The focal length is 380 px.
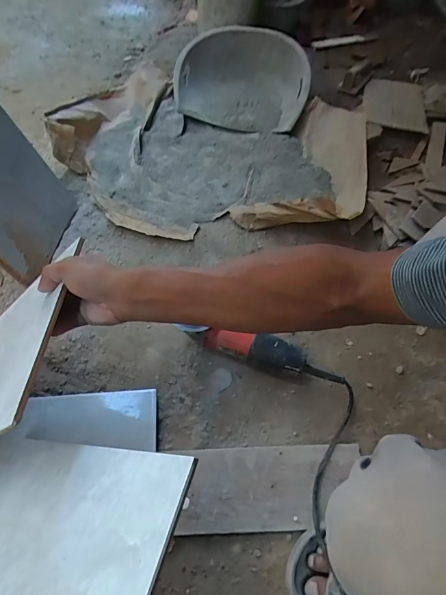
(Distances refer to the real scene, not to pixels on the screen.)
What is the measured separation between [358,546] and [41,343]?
0.313m

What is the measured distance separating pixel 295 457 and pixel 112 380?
1.111 feet

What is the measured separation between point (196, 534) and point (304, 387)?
30.3 cm

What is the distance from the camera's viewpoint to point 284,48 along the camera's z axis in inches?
49.90

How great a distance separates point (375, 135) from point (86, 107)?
902 mm

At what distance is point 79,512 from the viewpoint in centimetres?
34.2

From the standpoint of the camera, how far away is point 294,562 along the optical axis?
52.5 centimetres

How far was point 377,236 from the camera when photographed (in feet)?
3.246

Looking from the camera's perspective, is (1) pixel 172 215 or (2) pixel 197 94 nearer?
(1) pixel 172 215

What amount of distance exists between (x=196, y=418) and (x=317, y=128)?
3.226 feet

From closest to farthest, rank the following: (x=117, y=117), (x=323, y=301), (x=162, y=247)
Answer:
1. (x=323, y=301)
2. (x=162, y=247)
3. (x=117, y=117)

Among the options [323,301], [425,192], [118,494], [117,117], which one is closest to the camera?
[118,494]

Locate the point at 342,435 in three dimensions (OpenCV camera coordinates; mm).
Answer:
(203, 235, 654)

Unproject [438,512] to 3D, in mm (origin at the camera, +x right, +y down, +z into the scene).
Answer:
(111, 110, 197)

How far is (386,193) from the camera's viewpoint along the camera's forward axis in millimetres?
1037

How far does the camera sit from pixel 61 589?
29.8 centimetres

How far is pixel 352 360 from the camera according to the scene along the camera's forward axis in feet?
2.465

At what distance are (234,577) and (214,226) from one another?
0.704 m

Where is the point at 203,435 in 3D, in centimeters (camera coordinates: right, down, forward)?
(-3.3, 23.1, 64.1)

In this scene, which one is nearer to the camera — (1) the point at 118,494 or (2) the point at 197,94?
(1) the point at 118,494

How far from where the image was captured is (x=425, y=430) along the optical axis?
666 mm

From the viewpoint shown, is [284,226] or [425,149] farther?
[425,149]

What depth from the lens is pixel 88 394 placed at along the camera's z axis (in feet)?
2.150
